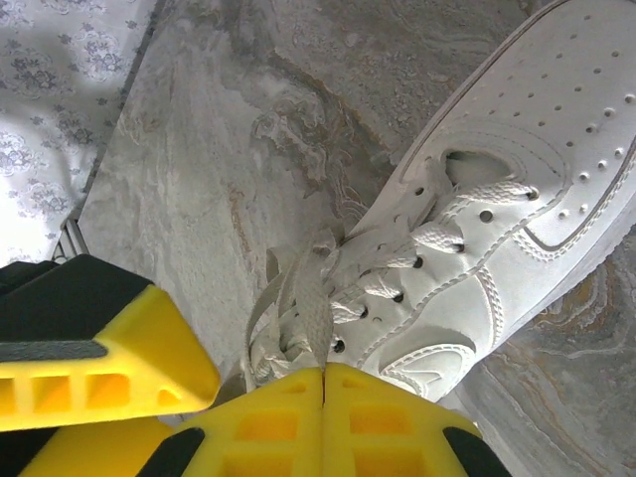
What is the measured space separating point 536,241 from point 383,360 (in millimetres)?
62

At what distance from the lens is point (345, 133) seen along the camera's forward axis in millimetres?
264

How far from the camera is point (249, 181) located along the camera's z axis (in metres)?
0.324

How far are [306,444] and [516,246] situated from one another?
9.7 cm

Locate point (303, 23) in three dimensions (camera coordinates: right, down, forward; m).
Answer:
(-0.013, -0.174, 0.311)

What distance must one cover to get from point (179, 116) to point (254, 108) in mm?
134

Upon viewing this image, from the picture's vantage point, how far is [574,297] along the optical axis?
0.539 feet

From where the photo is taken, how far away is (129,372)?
3.97 inches

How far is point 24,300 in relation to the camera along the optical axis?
0.339 ft

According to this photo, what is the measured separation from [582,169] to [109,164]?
1.855 ft

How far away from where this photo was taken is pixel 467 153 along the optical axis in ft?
0.442

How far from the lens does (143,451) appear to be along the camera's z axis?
0.131 meters

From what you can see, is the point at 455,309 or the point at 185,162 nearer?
the point at 455,309

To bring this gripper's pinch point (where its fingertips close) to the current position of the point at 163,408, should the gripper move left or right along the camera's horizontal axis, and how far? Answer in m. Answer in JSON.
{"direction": "left", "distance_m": 0.045}

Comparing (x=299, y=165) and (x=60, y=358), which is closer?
(x=60, y=358)

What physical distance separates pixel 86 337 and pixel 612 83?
169 millimetres

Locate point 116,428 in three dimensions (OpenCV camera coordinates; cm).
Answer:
(-7.3, 6.8, 13.9)

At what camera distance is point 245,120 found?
34.1 cm

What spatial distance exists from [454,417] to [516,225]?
77 mm

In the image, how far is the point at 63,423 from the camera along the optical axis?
9.8cm

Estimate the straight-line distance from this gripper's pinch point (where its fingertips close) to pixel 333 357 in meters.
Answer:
0.031

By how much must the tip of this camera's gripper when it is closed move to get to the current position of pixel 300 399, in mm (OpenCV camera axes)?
(-5, -5, -20)

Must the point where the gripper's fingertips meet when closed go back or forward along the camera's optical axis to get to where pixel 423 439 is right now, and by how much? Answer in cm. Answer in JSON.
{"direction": "back", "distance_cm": 3.3}

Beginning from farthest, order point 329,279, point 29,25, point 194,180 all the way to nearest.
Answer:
1. point 29,25
2. point 194,180
3. point 329,279

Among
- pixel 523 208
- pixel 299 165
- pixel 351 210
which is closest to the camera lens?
pixel 523 208

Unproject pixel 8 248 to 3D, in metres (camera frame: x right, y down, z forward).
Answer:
(-0.477, 0.015, 0.589)

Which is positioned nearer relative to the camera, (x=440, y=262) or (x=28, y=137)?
(x=440, y=262)
